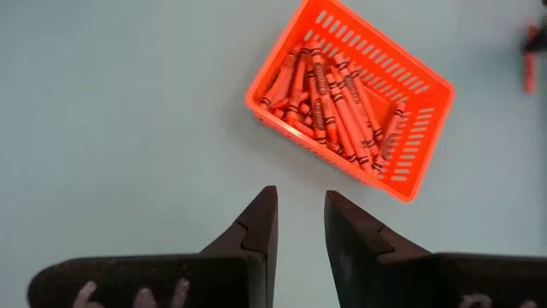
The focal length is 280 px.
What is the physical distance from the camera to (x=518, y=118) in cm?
32.4

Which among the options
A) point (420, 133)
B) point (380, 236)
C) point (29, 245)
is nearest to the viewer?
point (380, 236)

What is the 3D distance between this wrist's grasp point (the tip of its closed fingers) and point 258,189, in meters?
0.14

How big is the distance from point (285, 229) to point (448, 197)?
7.04 inches

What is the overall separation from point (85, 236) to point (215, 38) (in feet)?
0.62

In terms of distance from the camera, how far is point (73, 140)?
8.28 inches

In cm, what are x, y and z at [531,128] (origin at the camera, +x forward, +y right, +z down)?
(32.8, 30.5, -3.2)

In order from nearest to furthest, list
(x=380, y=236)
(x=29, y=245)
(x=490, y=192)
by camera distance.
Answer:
(x=380, y=236)
(x=29, y=245)
(x=490, y=192)

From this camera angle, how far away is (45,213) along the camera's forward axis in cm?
20.1

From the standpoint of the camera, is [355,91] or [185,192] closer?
[185,192]

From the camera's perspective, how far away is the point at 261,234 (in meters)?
0.07

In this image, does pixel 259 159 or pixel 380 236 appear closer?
pixel 380 236

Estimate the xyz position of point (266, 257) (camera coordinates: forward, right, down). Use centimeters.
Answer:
(7.4, -0.2, 2.7)

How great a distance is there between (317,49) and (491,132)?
22.7 centimetres

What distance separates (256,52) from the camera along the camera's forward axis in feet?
0.83

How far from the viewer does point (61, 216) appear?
203 millimetres

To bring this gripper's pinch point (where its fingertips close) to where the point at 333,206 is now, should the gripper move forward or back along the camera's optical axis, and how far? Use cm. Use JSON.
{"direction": "back", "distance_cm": 2.0}

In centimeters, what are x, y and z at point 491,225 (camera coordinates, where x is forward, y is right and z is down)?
(29.8, 23.5, 7.5)

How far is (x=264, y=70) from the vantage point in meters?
0.20

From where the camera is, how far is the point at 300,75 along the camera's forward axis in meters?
0.25

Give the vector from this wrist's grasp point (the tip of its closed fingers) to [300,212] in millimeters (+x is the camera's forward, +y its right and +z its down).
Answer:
(139, 13, 31)

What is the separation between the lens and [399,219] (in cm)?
27.2

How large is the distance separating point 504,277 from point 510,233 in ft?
1.17

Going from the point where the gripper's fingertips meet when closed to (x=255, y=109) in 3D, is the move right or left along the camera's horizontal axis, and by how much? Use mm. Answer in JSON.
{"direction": "left", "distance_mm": 23}

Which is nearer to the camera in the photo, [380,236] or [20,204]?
[380,236]

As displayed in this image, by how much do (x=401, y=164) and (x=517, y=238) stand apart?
7.50 inches

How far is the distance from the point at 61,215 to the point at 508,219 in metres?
0.43
